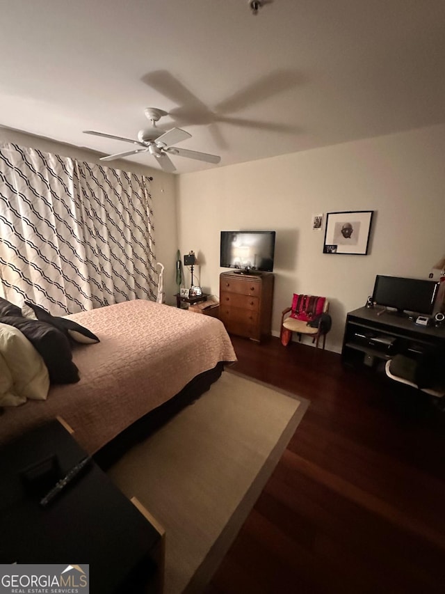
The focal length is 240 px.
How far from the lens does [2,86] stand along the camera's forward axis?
5.78 ft

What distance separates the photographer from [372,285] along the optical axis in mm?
2795

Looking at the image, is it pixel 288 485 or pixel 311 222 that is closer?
pixel 288 485

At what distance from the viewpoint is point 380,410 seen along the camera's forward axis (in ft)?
7.00

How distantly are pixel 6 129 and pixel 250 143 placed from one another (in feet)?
8.53

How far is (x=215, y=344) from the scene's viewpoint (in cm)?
228

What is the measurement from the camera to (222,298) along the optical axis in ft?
11.9

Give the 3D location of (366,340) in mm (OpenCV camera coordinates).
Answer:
(1545, 462, 2545)

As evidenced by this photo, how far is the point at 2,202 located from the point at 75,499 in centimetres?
292

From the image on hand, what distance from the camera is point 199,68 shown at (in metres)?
1.51

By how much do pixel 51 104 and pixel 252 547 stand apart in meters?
3.40

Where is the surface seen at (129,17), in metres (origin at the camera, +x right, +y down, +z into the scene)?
(-0.46, -1.37, 1.17)

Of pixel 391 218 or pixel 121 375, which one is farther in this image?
pixel 391 218

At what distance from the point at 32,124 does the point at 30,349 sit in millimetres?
2433

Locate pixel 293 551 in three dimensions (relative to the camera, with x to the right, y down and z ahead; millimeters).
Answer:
(357, 1275, 1190)

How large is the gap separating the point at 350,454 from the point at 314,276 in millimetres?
2057

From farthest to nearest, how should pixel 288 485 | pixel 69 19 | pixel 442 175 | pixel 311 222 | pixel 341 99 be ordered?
pixel 311 222 → pixel 442 175 → pixel 341 99 → pixel 288 485 → pixel 69 19

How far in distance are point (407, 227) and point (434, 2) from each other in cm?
185

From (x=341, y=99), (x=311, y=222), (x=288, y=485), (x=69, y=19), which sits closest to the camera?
(x=69, y=19)

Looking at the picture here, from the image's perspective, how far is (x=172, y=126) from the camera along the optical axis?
7.61 ft

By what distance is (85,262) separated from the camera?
310 cm

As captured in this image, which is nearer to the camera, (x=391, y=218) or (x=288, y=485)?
(x=288, y=485)

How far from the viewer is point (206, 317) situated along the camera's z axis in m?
2.42
